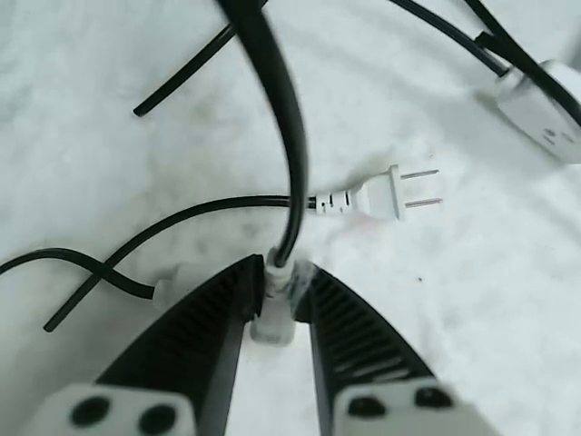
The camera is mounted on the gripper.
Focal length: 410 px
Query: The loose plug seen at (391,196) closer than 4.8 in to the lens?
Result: no
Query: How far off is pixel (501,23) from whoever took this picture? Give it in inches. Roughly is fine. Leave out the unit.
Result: 9
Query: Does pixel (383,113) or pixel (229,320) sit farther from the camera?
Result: pixel (383,113)
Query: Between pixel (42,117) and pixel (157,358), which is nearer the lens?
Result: pixel (157,358)
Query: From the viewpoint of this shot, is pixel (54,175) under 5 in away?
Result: no
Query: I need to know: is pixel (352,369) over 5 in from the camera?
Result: no
